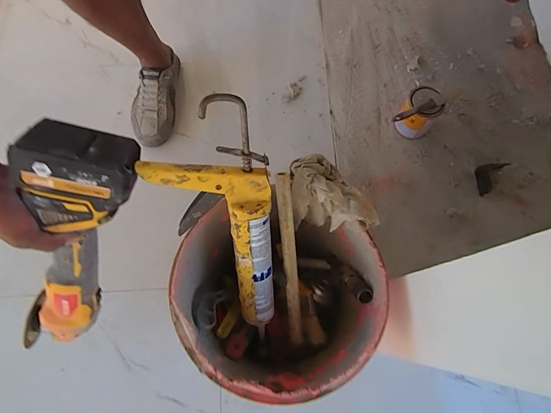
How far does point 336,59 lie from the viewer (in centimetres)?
92.8

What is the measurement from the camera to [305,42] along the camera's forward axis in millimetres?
964

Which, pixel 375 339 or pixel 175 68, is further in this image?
pixel 175 68

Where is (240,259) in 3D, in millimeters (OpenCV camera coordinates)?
(-47, 72, 452)

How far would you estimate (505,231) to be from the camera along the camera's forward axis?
0.75 meters

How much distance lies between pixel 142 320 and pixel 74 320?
0.25 meters

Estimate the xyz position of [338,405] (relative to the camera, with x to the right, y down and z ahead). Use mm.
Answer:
(138, 432, 718)

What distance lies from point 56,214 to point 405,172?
0.71m

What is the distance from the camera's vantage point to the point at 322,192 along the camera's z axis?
45.0cm

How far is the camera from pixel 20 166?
336 millimetres

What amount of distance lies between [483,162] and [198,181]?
2.431ft

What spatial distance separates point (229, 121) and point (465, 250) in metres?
0.63

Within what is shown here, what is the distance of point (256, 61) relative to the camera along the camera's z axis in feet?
3.20

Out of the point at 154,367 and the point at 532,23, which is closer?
the point at 154,367

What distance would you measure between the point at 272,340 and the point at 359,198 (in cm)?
29.1

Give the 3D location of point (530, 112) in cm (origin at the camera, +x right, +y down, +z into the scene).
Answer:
(65.5, -24.0, 86.9)

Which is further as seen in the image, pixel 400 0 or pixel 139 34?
pixel 400 0

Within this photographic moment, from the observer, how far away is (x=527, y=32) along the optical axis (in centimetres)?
96.3

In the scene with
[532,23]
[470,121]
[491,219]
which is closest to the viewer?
[491,219]

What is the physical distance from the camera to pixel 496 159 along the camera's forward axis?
0.83 m

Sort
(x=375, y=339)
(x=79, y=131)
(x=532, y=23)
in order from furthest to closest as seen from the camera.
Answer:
(x=532, y=23) → (x=375, y=339) → (x=79, y=131)

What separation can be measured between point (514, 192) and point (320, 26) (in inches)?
26.58

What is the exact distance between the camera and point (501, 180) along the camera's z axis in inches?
32.08
